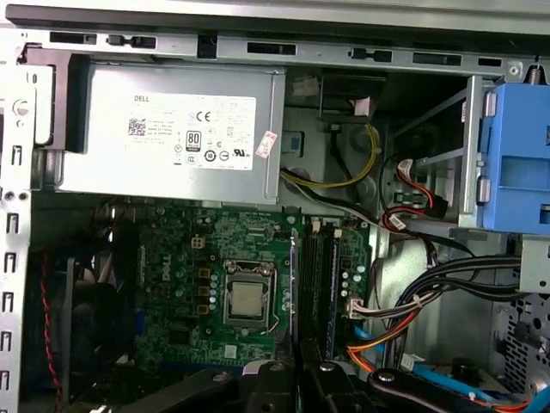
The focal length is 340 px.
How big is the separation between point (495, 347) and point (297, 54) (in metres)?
0.36

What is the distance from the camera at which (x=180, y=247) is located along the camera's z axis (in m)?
0.34

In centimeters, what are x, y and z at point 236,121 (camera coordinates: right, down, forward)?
(-2.2, -5.1, 19.8)

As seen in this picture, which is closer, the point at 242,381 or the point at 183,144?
the point at 242,381

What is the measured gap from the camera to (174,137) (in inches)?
7.83

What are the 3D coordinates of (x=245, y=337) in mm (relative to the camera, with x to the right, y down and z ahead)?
(-30, 129, 343)

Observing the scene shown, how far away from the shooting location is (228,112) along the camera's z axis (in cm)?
19.8

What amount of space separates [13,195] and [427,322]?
37.4 centimetres

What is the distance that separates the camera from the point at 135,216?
317 millimetres

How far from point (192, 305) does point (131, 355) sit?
83 millimetres

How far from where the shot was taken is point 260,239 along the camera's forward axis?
34.1 cm

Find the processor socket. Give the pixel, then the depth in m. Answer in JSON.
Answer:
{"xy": [248, 301], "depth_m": 0.336}

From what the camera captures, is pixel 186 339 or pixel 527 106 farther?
pixel 186 339

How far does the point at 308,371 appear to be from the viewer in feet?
0.36

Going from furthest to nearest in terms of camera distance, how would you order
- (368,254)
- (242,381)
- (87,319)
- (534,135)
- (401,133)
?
(368,254) > (401,133) > (87,319) > (534,135) > (242,381)

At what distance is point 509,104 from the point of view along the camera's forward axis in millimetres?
183

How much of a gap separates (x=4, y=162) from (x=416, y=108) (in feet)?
0.98

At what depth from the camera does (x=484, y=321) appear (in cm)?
35.7
